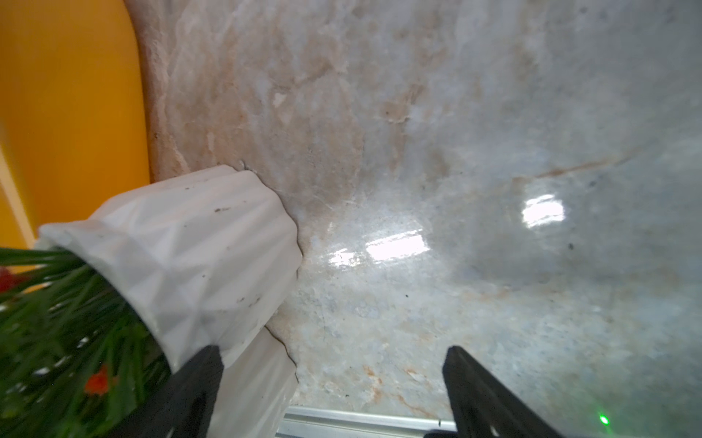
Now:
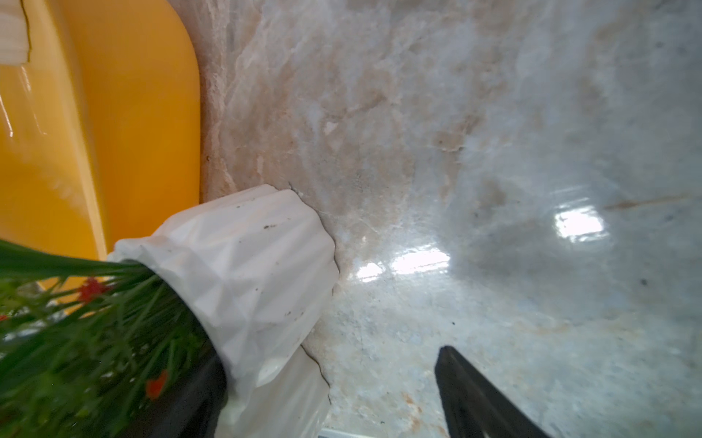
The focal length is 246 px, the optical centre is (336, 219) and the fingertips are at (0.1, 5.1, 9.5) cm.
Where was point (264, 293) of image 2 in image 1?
[212, 279]
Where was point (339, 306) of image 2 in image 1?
[300, 286]
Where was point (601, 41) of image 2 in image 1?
[532, 5]
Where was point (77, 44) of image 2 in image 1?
out of view
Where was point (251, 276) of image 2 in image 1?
[198, 262]
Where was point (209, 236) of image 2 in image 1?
[150, 220]
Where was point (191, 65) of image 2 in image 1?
[124, 29]
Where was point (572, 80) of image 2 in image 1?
[506, 46]
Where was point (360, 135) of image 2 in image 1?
[309, 107]
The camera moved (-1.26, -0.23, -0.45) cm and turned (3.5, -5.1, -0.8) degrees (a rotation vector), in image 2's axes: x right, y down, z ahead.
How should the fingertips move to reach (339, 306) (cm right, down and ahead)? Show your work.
Match in image 1: (300, 286)
Lens distortion: small
Without the rotation = (300, 286) rotated by (-3.5, 5.1, 0.8) degrees = (321, 301)
Disparity in x = 321 - 339 = -18 px
Pixels from centre = 321 - 336 = -15 px
Depth = (focal length * move right - pixels from centre * move ahead) / disparity = (246 * (-1.26) - (-15) * (-0.45)) / (-18) = (-309.96 - 6.75) / (-18) = -316.71 / (-18) = 17.6 cm
Right of the camera ≈ 0.2 cm
Down from the camera ≈ 5.8 cm
Offset = (right, down, depth) - fingertips = (0.2, 5.8, 17.6) - (0.1, 5.1, 9.5) = (0.1, 0.7, 8.1) cm
Between the fingers? no
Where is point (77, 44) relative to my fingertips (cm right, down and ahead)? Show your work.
Match in image 1: out of view, so can't triangulate
Estimated depth ≈ 10.7 cm
Right of the camera ≈ -11.3 cm
Down from the camera ≈ -7.1 cm
Offset = (right, down, depth) - fingertips = (-11.3, -7.1, 10.7) - (0.1, 5.1, 9.5) = (-11.4, -12.2, 1.2) cm
Between the fingers? no
